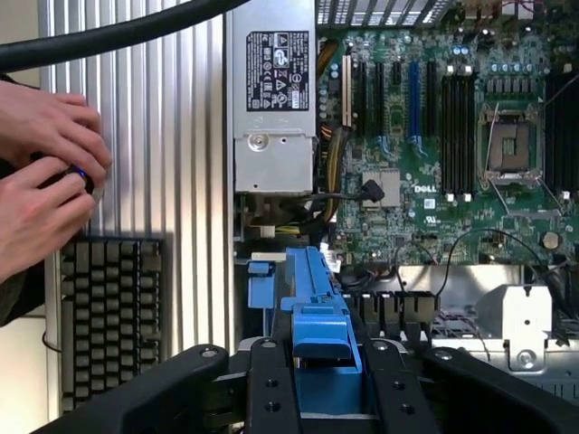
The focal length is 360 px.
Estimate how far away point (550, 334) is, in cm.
35.2
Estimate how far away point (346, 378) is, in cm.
10.4
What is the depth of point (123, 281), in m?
0.423
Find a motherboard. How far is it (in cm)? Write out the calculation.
Pixel: (465, 127)
Endpoints: (447, 29), (449, 252)
Apparent size = √((449 - 447)² + (252 - 29)²) = 223 px
Physical size ≈ 26.9 cm
Distance from the camera = focal length · physical size / apparent size = 360 · 26.9 / 223 = 43.4 cm
